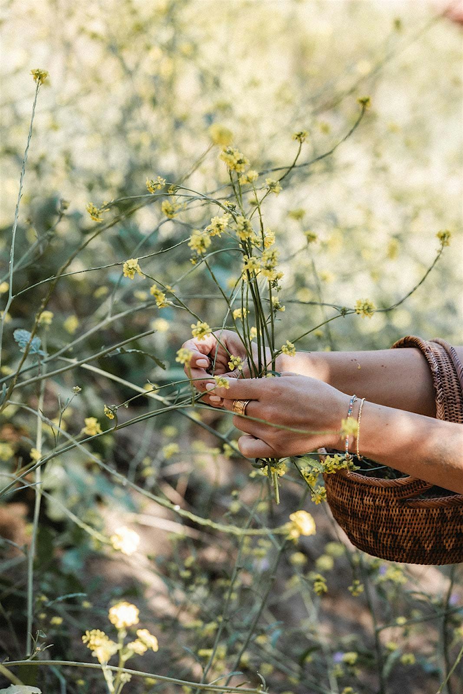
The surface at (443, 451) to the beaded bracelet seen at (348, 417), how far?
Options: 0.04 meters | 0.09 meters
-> 0.09 meters
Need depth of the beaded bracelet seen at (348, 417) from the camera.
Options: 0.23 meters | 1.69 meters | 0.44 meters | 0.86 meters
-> 0.86 meters
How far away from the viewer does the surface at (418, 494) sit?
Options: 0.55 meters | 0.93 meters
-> 0.93 meters
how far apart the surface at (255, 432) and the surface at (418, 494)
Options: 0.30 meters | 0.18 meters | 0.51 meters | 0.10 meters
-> 0.18 meters
